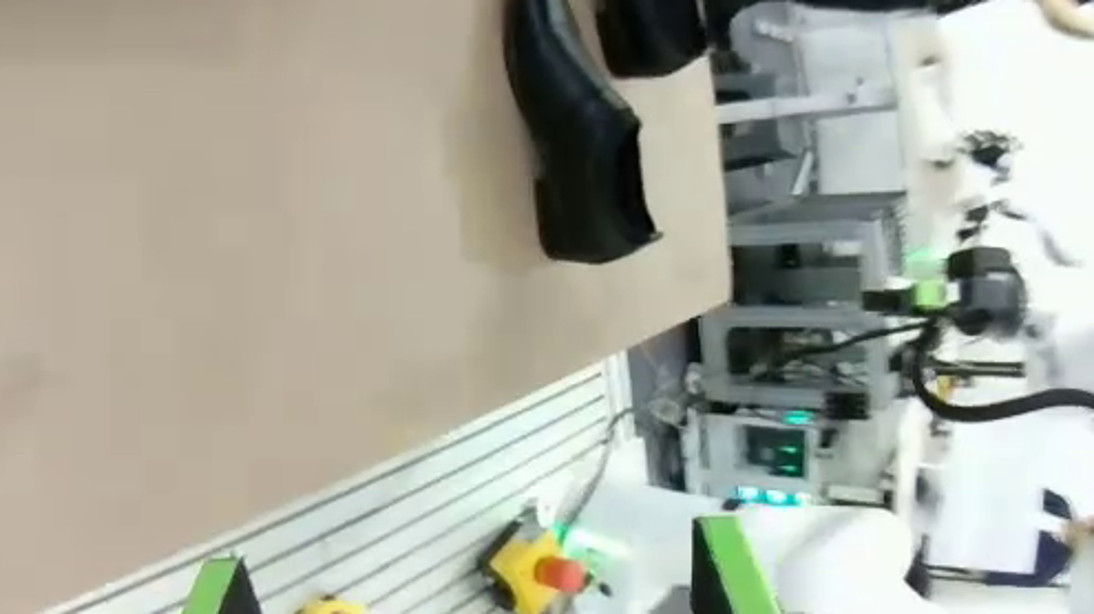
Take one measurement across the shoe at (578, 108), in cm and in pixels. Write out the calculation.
Physical size ≈ 8.6 cm
Edge pixels: (525, 119), (623, 100)
Size in pixels = sqrt((623 - 525)^2 + (119 - 100)^2) = 100 px
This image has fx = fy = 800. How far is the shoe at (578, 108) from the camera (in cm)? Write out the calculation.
Distance from the camera = focal length * physical size / size in pixels = 800 * 8.6 / 100 = 68.8 cm
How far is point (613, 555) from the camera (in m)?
0.934
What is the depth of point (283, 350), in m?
0.517
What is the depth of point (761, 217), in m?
2.757
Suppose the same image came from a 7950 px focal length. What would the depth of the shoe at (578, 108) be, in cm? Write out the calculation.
Distance from the camera = focal length * physical size / size in pixels = 7950 * 8.6 / 100 = 683.7 cm
